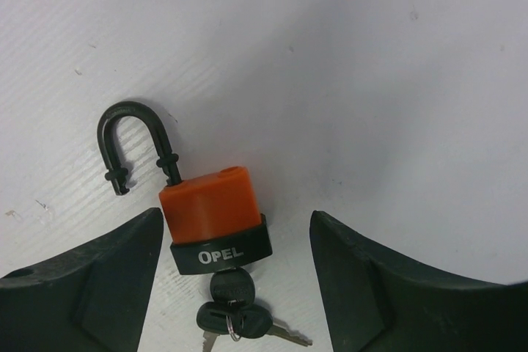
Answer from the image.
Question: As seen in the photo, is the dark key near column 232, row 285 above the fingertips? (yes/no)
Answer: No

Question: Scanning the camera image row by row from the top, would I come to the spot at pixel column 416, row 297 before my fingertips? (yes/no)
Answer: No

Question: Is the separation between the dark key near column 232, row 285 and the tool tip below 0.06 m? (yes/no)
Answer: Yes

